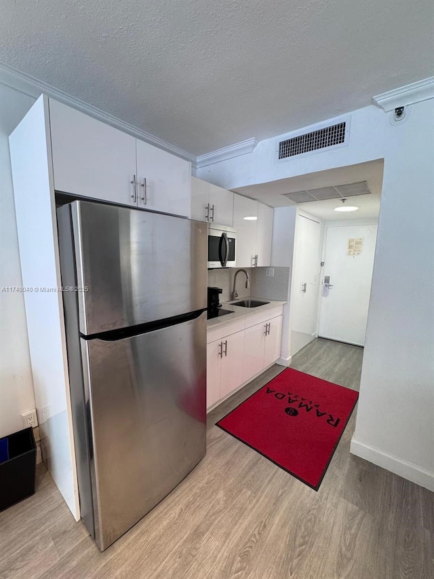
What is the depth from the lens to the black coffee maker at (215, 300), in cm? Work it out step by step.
Opposite edges: (215, 287), (214, 309)
True span parallel to the image plane ≈ 23.2 cm
Span in the image = √((215 − 214)² + (309 − 287)²) = 22 px
Focal length ≈ 240 px
Distance = focal length × true span / span in the image = 240 × 23.2 / 22 = 253.1 cm
